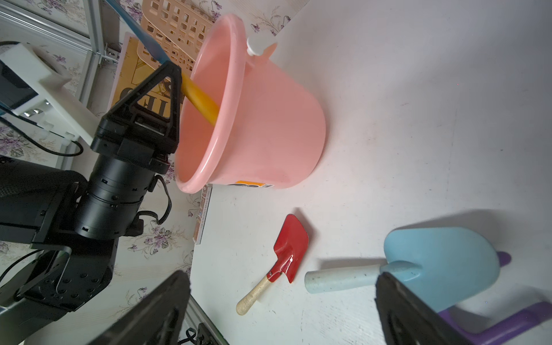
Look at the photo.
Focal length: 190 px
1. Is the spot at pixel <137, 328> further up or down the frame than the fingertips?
Down
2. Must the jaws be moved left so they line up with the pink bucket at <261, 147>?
Yep
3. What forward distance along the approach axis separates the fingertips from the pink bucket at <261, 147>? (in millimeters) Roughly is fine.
158
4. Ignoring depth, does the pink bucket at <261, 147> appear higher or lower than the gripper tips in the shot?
Higher
